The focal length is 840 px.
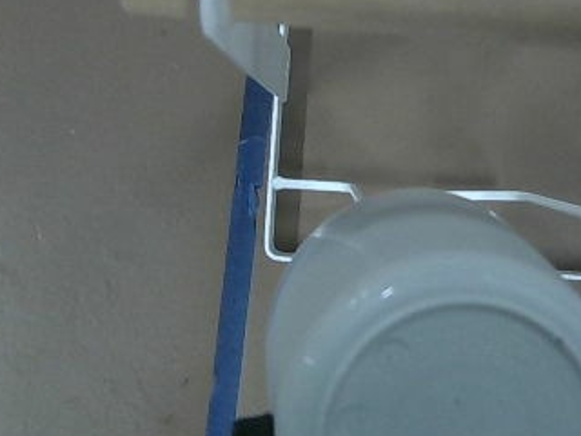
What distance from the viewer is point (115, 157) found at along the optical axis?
1.029ft

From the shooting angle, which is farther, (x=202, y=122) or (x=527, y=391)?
(x=202, y=122)

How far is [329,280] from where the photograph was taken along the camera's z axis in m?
0.15

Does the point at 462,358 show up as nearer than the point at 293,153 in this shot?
Yes

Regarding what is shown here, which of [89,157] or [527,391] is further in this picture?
[89,157]

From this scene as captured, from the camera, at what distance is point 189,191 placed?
31.2 cm

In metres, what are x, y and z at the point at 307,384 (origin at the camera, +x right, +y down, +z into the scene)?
(0.003, 0.026, 0.136)

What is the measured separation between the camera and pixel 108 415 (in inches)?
12.57

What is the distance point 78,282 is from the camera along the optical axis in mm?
317

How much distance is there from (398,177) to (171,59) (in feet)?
0.30

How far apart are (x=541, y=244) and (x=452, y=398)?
0.18m

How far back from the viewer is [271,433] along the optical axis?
5.86 inches

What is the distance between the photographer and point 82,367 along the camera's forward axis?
319 mm

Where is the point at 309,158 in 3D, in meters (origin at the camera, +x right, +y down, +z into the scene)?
(0.007, -0.022, 0.308)

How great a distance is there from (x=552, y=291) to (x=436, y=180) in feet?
0.57

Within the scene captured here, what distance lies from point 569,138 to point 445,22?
184mm

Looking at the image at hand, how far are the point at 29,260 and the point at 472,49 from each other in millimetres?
178

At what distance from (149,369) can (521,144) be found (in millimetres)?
158

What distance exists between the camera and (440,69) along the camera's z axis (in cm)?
30.3

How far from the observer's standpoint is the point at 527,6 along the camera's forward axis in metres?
0.13

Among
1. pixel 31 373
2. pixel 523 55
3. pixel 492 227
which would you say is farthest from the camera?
pixel 31 373

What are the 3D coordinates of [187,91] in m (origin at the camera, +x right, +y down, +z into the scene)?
(-0.037, -0.046, 0.310)

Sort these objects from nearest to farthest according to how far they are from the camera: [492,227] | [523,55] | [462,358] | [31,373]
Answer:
1. [462,358]
2. [492,227]
3. [523,55]
4. [31,373]
